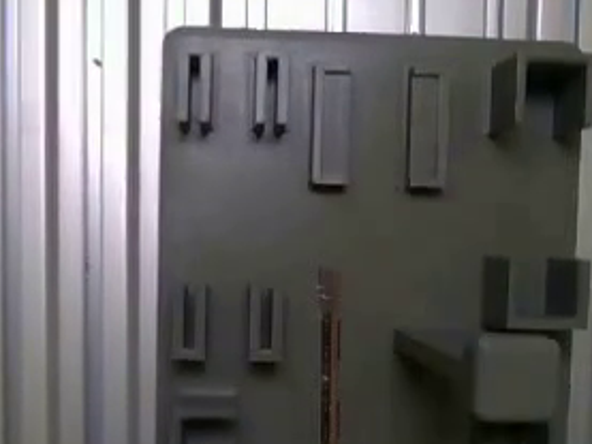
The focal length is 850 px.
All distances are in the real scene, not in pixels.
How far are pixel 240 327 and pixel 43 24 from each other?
0.573 ft

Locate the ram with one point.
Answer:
[325,393]

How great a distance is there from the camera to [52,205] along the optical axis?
411 millimetres

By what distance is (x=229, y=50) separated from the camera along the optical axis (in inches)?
16.27

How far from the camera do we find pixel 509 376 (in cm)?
28.1

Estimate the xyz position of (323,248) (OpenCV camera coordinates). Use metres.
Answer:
(0.013, 0.014, 0.414)

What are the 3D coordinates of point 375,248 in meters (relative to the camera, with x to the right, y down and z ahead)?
(0.038, 0.014, 0.416)

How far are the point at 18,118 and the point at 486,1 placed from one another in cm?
23.7

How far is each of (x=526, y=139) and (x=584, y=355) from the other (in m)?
0.113

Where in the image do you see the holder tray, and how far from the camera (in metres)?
(375, 114), 0.418 metres

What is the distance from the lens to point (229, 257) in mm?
409

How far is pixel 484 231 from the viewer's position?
1.383 ft

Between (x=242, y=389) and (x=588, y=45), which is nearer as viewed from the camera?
(x=242, y=389)

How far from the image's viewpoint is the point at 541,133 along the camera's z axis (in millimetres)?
427

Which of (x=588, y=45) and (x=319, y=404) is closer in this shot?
(x=319, y=404)

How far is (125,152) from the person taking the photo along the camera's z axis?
41.5cm

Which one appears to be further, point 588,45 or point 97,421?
point 588,45

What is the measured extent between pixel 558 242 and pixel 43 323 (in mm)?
257

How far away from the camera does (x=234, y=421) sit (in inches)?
15.70
